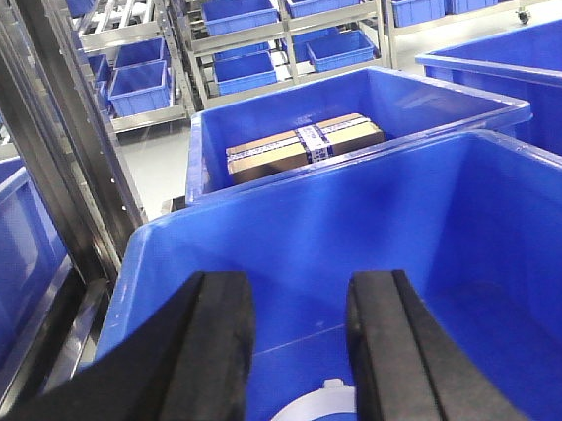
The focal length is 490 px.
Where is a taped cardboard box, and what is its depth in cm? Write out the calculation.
Position in the image: (287, 150)
Edge pixels: (227, 168), (375, 124)
Span in pixels = √((375 − 227)² + (168 − 124)²) = 154 px
Physical span ≈ 24.7 cm
Distance from the camera = focal length × physical span ÷ span in pixels = 490 × 24.7 ÷ 154 = 78.6 cm
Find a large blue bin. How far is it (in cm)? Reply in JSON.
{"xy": [26, 253], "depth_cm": 66.4}
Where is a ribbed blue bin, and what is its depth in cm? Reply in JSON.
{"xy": [409, 105], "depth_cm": 73.0}
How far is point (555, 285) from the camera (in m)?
0.368
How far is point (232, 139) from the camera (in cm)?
88.7
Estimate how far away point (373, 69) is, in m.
0.887
